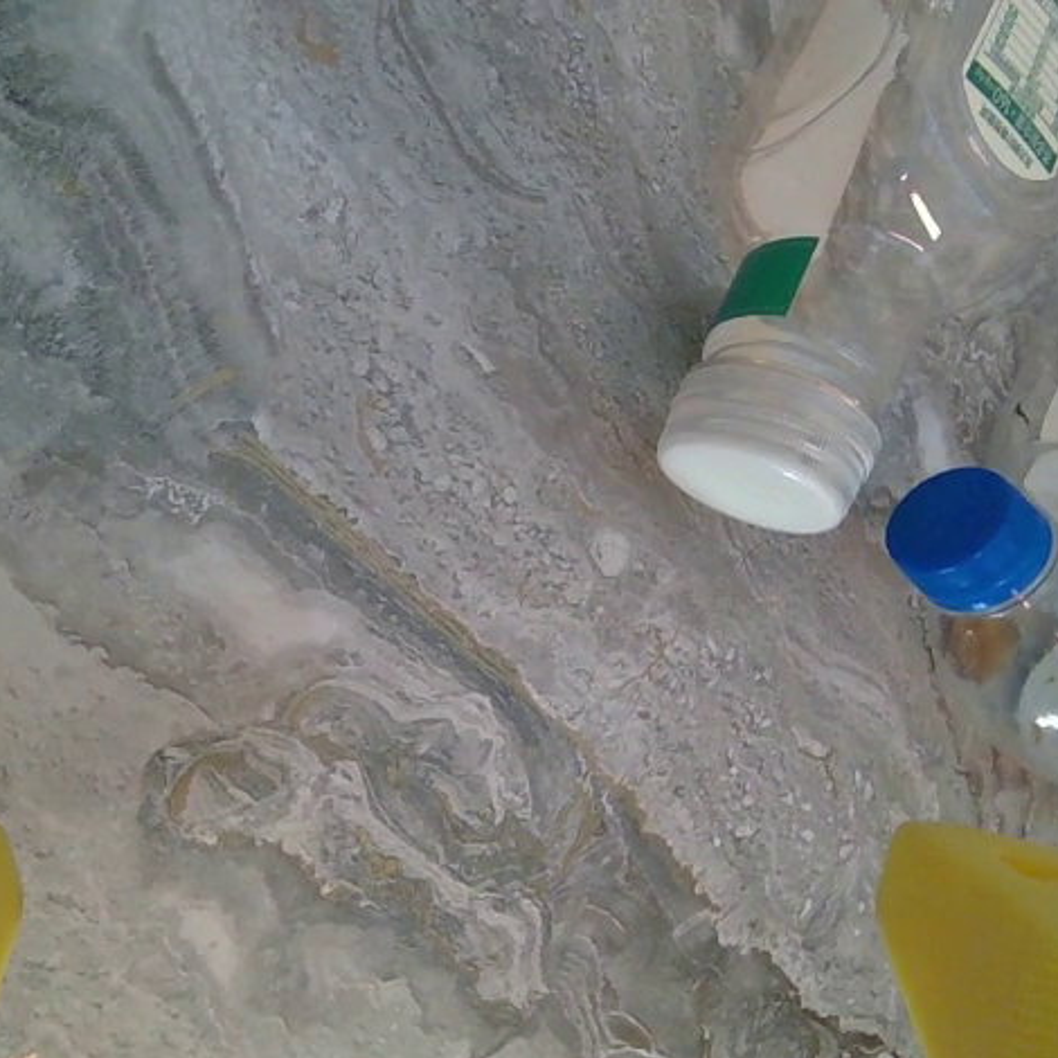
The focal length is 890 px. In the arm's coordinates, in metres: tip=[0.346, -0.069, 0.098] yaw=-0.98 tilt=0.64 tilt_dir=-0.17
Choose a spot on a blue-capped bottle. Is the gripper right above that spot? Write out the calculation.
Blue-capped bottle: pixel (975, 543)
Where the gripper would land: (248, 727)
Gap right in the picture: about 0.145 m
Gap up in the picture: about 0.034 m
Picture right, in the arm's axes = (cos(yaw), sin(yaw)) = (cos(-0.98), sin(-0.98)) = (0.557, -0.830)
Picture up, in the arm's axes = (-sin(yaw), cos(yaw)) = (0.830, 0.557)
Move = gap right * picture right + gap up * picture up = 0.145 * (0.557, -0.830) + 0.034 * (0.830, 0.557) = (0.109, -0.101) m
Target = tip + move = (0.346, -0.069) + (0.109, -0.101) = (0.455, -0.170) m
Distance to move = sqrt(0.109^2 + (-0.101)^2) = 0.149 m
Lined up (within 0.02 m)? 0.149 >= 0.02, so no
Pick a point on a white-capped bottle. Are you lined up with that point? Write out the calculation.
White-capped bottle: pixel (784, 431)
Where the gripper would land: (248, 727)
Gap right in the picture: about 0.090 m
Gap up in the picture: about 0.055 m
Picture right, in the arm's axes = (cos(yaw), sin(yaw)) = (cos(-0.98), sin(-0.98)) = (0.557, -0.830)
Picture up, in the arm's axes = (-sin(yaw), cos(yaw)) = (0.830, 0.557)
Move = gap right * picture right + gap up * picture up = 0.090 * (0.557, -0.830) + 0.055 * (0.830, 0.557) = (0.096, -0.044) m
Target = tip + move = (0.346, -0.069) + (0.096, -0.044) = (0.442, -0.113) m
Distance to move = sqrt(0.096^2 + (-0.044)^2) = 0.106 m
Lined up (within 0.02 m)? 0.106 >= 0.02, so no
